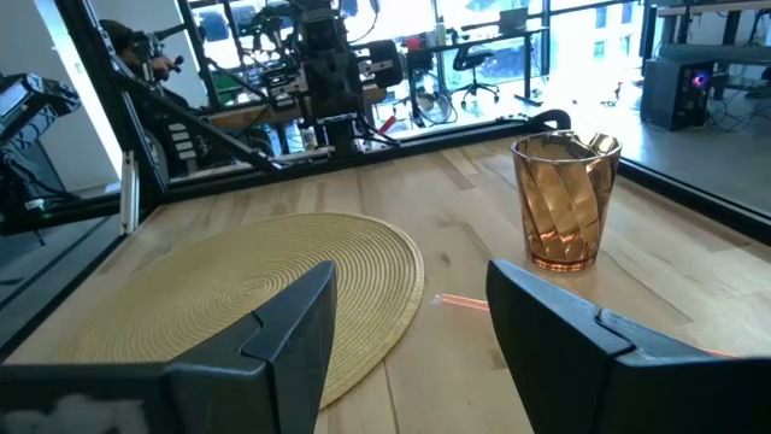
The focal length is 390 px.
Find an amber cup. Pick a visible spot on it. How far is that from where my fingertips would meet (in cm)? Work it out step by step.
Where the fingertips would meet: at (421, 281), depth ≈ 10.9 cm
Amber cup: at (555, 198), depth ≈ 33.2 cm
Forward = object depth - fingertip depth = 33.2 - 10.9 = 22.3 cm
Right of the fingertips ≈ 13.5 cm
Down from the fingertips ≈ -3.2 cm
Total distance = √(forward² + right² + down²) = √(22.3² + 13.5² + (-3.2)²) = 26.3 cm
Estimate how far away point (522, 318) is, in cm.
9.1
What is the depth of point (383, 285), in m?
0.385
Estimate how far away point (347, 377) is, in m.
0.287
